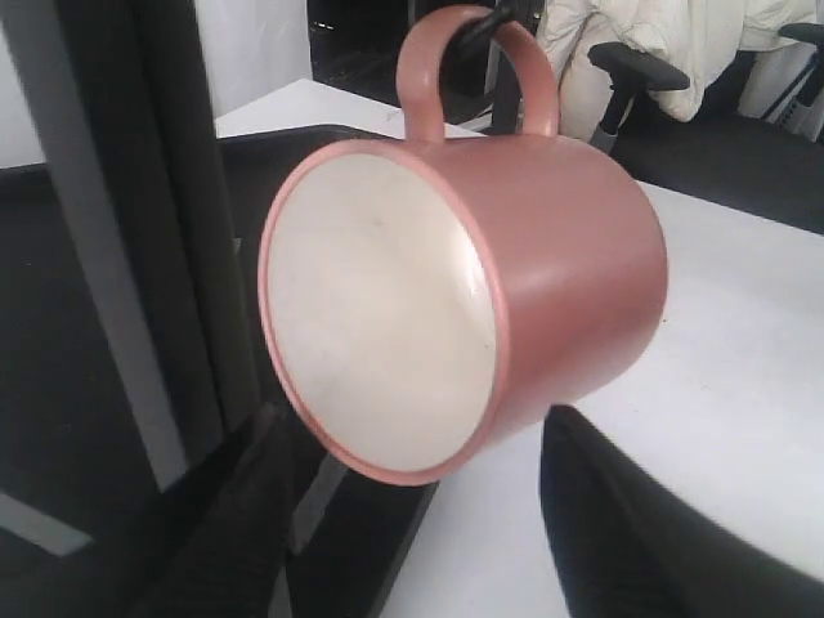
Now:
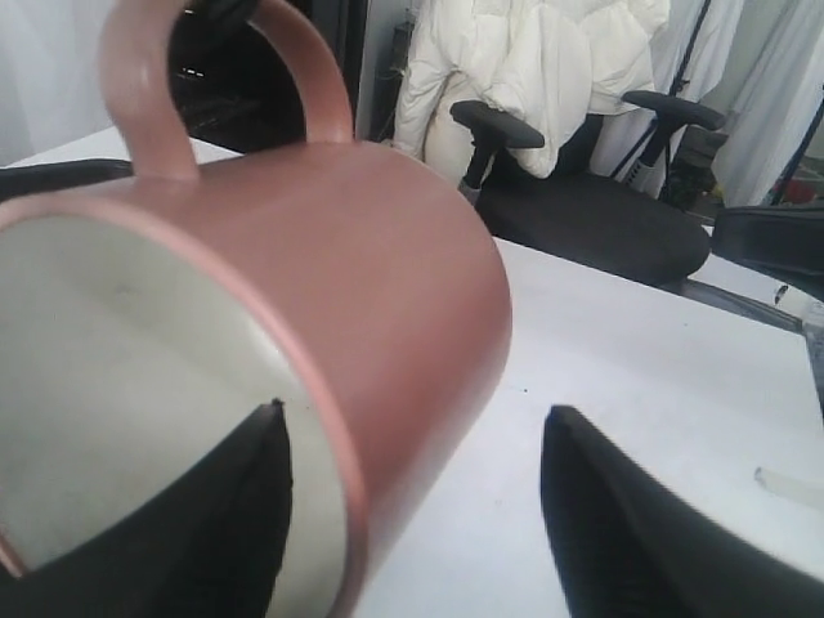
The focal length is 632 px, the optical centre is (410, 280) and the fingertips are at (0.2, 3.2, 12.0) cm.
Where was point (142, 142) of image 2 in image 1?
[415, 116]
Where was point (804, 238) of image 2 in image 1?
out of view
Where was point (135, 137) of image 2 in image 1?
[412, 112]
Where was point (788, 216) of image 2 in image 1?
out of view
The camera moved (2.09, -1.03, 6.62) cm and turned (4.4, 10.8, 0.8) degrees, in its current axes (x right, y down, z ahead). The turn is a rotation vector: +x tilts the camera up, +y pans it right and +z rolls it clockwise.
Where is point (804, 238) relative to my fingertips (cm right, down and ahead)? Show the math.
Match in image 1: out of view, so can't triangulate
Depth by eye ≈ 28.9 cm
Right of the camera ≈ 17.7 cm
Down from the camera ≈ -1.9 cm
Offset = (right, down, depth) − fingertips = (17.7, -1.9, 28.9) − (0.2, 3.2, 12.0) = (17.5, -5.1, 16.9) cm
Would closing now pinch that exact spot? no
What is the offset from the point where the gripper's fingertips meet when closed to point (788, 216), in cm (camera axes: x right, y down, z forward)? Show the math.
Match in image 1: out of view, so can't triangulate
Depth by eye ≈ 29.1 cm
Right of the camera ≈ 17.2 cm
Down from the camera ≈ -2.9 cm
Offset = (right, down, depth) − fingertips = (17.2, -2.9, 29.1) − (0.2, 3.2, 12.0) = (17.0, -6.1, 17.1) cm
Would closing now pinch that exact spot? no
